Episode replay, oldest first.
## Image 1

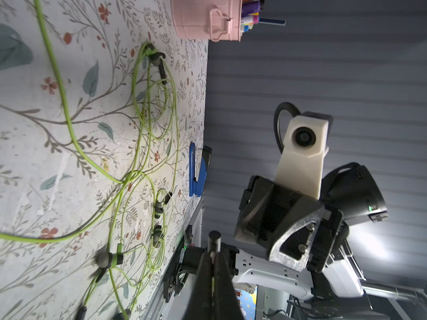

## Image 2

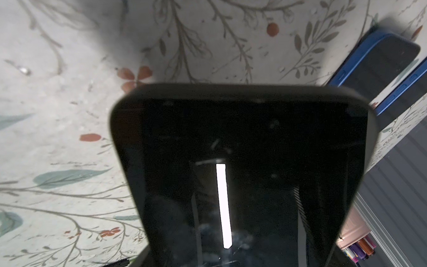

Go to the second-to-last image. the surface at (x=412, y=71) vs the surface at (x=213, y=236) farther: surface at (x=412, y=71)
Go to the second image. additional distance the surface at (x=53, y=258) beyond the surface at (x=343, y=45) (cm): 5.7
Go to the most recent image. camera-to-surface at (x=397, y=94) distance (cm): 20.8
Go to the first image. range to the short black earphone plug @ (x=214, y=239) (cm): 9.2
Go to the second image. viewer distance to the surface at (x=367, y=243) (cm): 39.4
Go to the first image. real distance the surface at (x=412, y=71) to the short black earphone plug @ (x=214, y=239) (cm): 84.2
